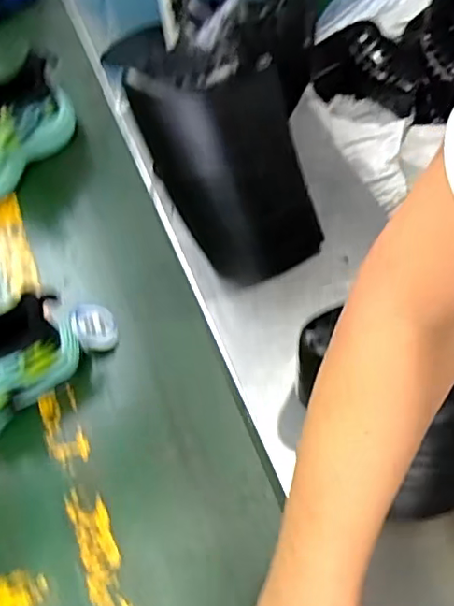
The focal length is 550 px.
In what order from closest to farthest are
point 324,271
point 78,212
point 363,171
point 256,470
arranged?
point 256,470
point 324,271
point 78,212
point 363,171

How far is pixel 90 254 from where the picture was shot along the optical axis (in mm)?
666

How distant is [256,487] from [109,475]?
0.140 metres

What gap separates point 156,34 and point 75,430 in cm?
49.9

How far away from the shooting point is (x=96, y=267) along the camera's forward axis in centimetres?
65.1

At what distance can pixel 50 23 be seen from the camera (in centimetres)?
95.8

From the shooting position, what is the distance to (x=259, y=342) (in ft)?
1.907

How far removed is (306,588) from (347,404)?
3.78 inches

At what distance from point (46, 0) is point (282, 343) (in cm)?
72.3

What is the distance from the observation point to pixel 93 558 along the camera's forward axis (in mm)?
473

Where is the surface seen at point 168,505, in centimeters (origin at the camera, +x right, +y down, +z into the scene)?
(-5.5, 19.0, 49.6)

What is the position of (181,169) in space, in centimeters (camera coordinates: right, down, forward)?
(-3.7, -11.0, 51.9)

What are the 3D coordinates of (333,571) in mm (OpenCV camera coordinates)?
(52, 132, 248)

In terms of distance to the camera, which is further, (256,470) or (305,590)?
(256,470)

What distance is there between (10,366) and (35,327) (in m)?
0.042

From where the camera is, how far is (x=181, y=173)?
0.521 meters

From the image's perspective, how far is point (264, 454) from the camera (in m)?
0.520

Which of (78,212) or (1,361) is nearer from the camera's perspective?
(1,361)

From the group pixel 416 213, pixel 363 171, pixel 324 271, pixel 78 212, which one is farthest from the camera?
pixel 363 171

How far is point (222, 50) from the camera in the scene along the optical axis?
0.487 metres

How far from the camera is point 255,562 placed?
456 millimetres

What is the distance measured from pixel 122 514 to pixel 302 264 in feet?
1.048
